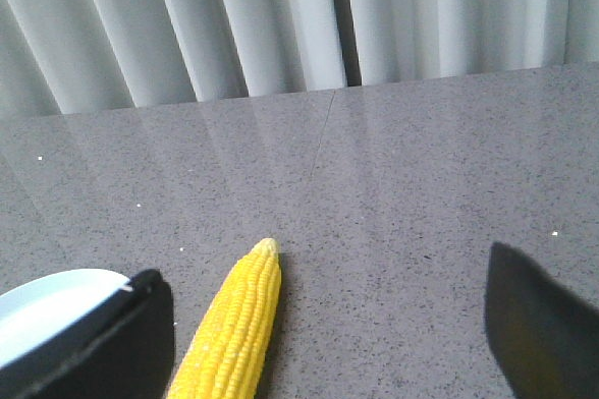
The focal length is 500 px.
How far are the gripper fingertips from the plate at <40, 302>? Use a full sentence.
The plate at <40, 302> sits 41.8cm from the gripper's fingertips.
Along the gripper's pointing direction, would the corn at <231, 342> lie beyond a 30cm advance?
No
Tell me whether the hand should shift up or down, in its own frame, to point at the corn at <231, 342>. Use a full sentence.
In the end effector's frame, pointing straight at the corn at <231, 342> requires the gripper to move down.
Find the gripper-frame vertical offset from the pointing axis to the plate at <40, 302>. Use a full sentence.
In the gripper's frame, the vertical correction needed to align with the plate at <40, 302> is 19.7cm down.
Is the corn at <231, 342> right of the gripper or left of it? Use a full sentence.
To reach the corn at <231, 342>, the hand has to go left.
